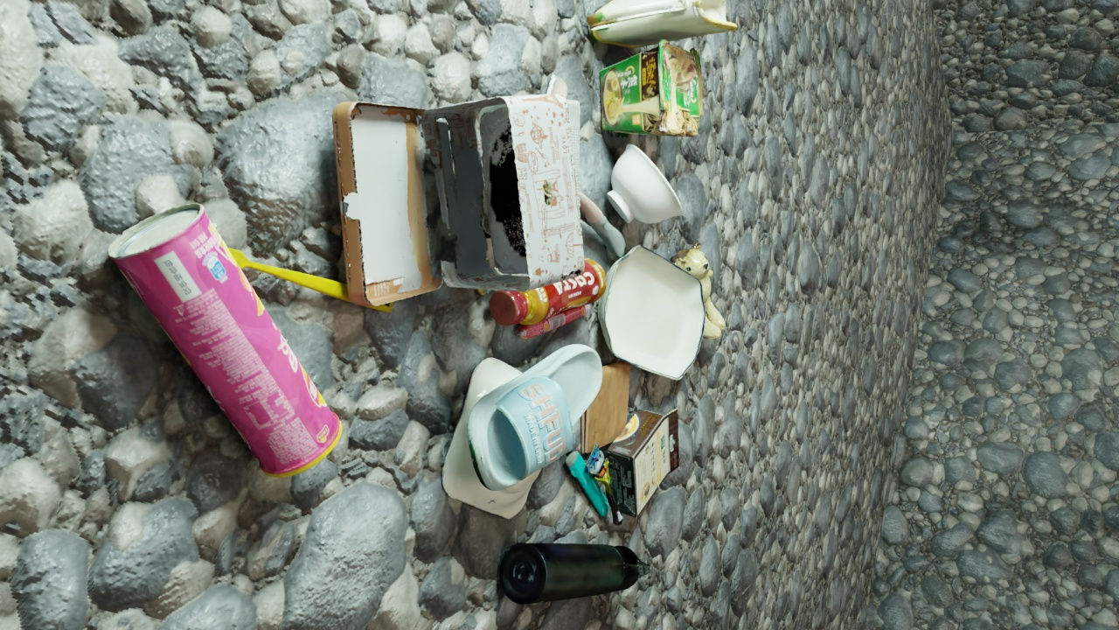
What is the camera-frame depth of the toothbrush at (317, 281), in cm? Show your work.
Edges: (233, 257), (392, 307)
Real size parallel to the image plane ≈ 14.2 cm
Size in pixels = √((392 - 233)² + (307 - 257)²) = 167 px
Focal length ≈ 800 px
Depth = focal length · real size / size in pixels = 800 · 14.2 / 167 = 68.0 cm
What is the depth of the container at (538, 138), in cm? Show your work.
Edges: (553, 80), (553, 206)
Real size parallel to the image plane ≈ 13.3 cm
Size in pixels = 206 - 80 = 126 px
Depth = focal length · real size / size in pixels = 800 · 13.3 / 126 = 84.4 cm
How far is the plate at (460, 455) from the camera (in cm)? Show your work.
Edges: (517, 368), (474, 507)
Real size parallel to the image plane ≈ 16.5 cm
Size in pixels = √((517 - 474)² + (507 - 368)²) = 145 px
Depth = focal length · real size / size in pixels = 800 · 16.5 / 145 = 91.0 cm
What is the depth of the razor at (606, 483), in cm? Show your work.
Edges: (591, 451), (623, 518)
Real size parallel to the image plane ≈ 10.1 cm
Size in pixels = √((623 - 591)² + (518 - 451)²) = 74 px
Depth = focal length · real size / size in pixels = 800 · 10.1 / 74 = 109.2 cm
